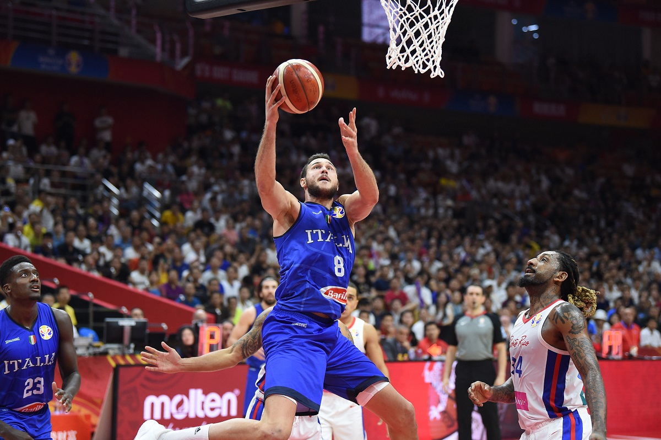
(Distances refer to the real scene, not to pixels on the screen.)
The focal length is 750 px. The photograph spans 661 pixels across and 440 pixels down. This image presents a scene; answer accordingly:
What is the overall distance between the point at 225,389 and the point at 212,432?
4.54 m

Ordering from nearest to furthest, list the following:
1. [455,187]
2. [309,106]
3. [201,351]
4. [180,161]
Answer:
[309,106] < [201,351] < [180,161] < [455,187]

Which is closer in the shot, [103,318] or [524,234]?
[103,318]

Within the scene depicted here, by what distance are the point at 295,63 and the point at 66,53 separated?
1399cm

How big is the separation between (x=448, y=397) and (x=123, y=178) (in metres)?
9.94

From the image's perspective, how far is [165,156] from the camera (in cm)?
1802

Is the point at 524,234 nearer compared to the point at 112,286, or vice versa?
the point at 112,286

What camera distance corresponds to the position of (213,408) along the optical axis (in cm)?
853

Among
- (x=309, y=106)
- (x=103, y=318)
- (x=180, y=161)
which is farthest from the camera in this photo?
(x=180, y=161)

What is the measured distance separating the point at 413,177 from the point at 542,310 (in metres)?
17.4

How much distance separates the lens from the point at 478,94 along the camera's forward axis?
24.0 meters

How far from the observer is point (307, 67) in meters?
4.92

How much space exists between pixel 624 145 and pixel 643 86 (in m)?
3.06

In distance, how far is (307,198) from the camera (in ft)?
16.5

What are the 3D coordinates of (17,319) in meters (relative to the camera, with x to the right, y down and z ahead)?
(-2.12, 0.67, 5.08)

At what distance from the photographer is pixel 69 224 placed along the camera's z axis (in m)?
13.6

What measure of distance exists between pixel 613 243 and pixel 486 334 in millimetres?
13955

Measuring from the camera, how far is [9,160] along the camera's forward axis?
50.1ft

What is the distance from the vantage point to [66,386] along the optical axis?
5008 mm

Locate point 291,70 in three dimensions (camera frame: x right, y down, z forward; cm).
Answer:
(-25, -96, 483)

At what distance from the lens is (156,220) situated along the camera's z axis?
630 inches

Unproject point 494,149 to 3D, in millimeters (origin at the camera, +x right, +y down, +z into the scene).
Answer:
(5541, -2375, 25344)

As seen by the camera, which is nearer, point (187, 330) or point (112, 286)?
point (187, 330)
